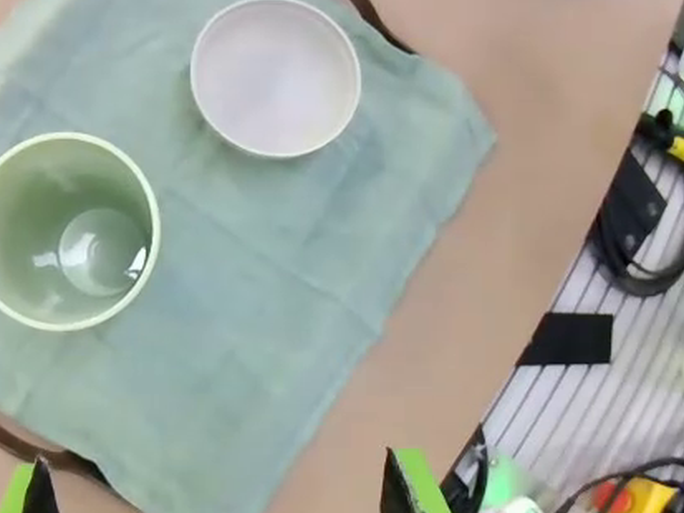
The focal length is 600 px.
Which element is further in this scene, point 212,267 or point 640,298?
point 640,298

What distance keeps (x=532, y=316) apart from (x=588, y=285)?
0.24 meters

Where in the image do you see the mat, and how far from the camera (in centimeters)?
[290,273], 42.6 centimeters

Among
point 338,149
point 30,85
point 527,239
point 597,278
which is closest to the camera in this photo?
point 30,85

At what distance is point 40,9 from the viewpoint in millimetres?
384

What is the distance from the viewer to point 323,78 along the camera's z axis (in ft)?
1.38

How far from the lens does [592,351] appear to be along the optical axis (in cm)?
66.4

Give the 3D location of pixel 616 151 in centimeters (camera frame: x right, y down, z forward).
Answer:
(26.4, -10.2, 53.2)

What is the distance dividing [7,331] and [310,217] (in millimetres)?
231

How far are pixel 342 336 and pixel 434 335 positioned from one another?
0.272 ft

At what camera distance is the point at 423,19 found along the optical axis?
18.90 inches

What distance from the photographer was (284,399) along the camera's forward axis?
408 mm

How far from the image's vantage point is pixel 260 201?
425 millimetres

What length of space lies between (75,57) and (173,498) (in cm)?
32.4

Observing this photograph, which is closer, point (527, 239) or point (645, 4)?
point (527, 239)

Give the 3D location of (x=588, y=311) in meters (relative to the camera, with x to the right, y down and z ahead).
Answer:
(0.300, 0.062, 0.686)

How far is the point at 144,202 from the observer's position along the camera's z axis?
278 millimetres

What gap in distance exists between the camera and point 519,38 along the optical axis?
0.51 m
